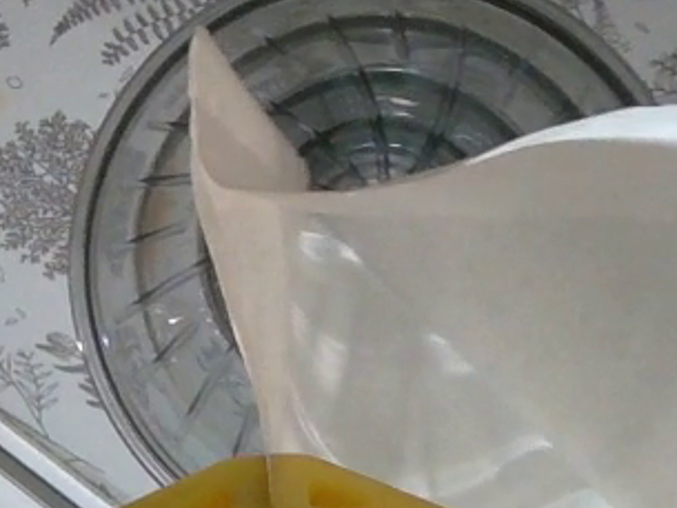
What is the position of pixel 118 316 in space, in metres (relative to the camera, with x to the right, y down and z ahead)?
(-0.040, 0.011, 0.155)

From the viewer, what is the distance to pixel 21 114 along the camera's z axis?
0.320m

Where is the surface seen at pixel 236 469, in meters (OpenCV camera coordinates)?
(-0.010, 0.021, 0.088)

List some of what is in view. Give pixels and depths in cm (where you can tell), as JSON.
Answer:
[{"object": "dripper", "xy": [123, 280], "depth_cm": 15.5}, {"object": "coffee filter", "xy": [540, 302]}]

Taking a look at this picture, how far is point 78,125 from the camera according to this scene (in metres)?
0.319

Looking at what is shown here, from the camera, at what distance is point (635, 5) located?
0.299 meters

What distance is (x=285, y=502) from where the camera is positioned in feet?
0.265

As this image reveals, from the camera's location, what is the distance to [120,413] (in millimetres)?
155

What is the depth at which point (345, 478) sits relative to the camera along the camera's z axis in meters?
0.086

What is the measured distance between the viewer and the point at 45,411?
0.340 m

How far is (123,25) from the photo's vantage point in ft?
1.021
